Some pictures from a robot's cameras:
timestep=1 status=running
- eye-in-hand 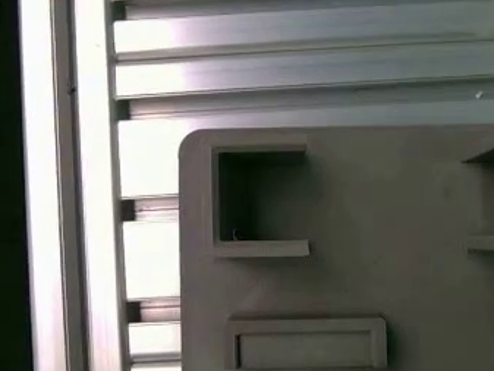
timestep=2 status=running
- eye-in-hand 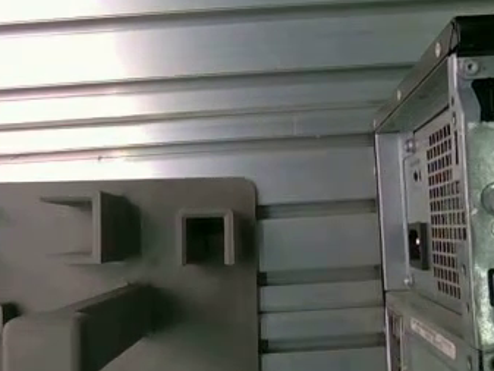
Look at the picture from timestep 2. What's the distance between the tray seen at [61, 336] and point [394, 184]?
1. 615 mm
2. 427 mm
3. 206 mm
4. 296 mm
3. 206 mm
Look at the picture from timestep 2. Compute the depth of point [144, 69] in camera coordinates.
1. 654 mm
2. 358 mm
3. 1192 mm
2. 358 mm
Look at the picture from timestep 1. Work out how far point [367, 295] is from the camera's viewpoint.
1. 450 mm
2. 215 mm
2. 215 mm
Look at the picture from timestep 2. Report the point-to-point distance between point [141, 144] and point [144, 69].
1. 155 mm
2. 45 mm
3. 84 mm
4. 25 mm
2. 45 mm
